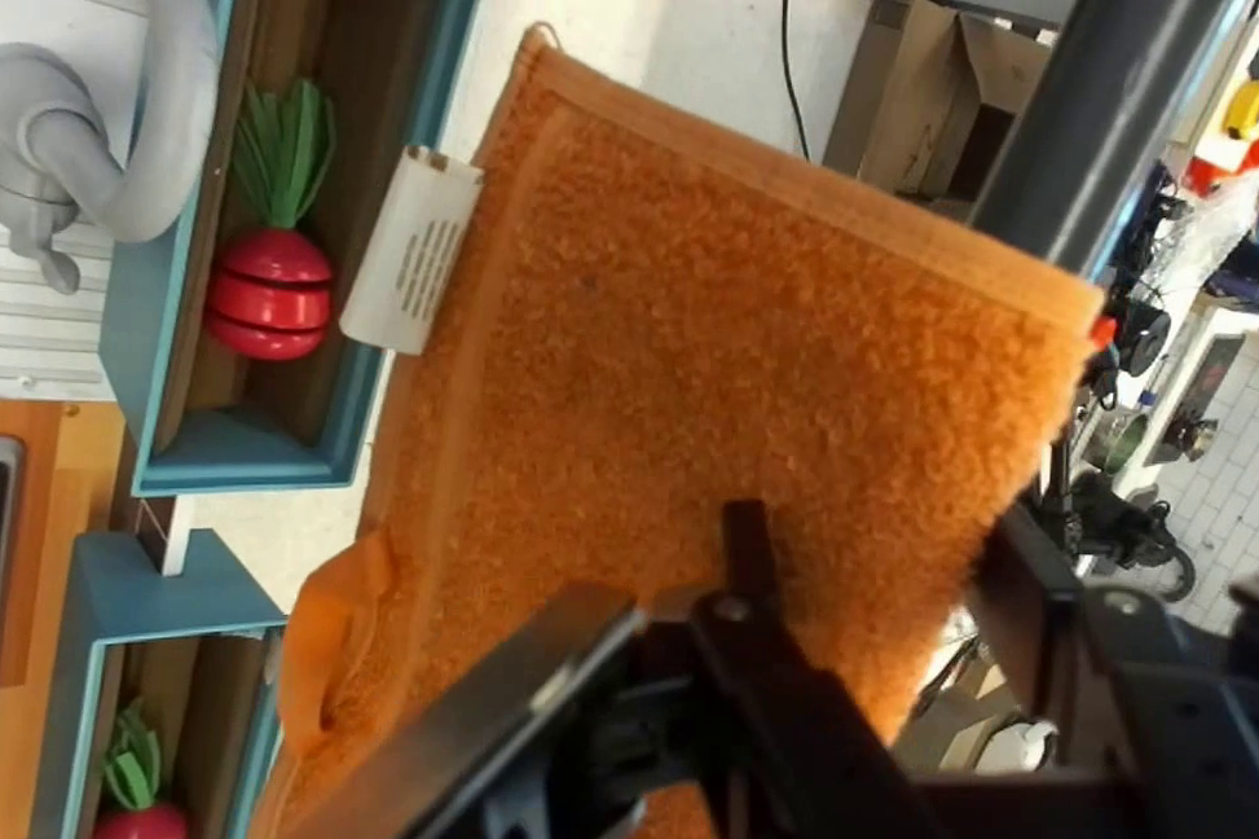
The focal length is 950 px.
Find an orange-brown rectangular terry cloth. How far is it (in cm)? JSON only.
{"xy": [727, 332], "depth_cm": 16.7}
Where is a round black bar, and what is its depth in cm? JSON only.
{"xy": [1136, 47], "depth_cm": 15.4}
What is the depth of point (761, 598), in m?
0.136
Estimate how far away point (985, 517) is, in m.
0.153
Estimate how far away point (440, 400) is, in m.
0.199
